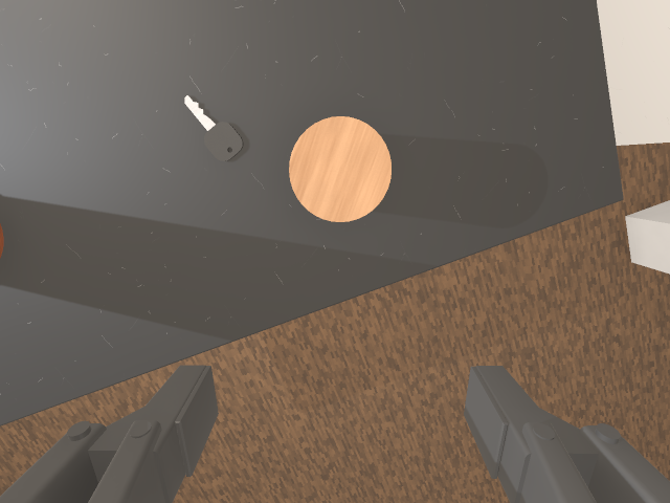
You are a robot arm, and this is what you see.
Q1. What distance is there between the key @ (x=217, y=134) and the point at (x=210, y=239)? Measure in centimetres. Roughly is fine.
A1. Roughly 8 centimetres in a straight line.

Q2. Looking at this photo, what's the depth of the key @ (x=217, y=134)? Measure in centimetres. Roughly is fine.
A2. Depth: 26 centimetres.

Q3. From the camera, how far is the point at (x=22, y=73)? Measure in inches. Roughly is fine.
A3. It's roughly 10 inches from the lens.

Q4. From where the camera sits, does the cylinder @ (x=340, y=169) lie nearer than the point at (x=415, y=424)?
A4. Yes

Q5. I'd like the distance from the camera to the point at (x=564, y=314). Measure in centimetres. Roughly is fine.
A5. It's about 123 centimetres away.

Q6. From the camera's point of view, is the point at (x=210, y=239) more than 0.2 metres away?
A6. Yes

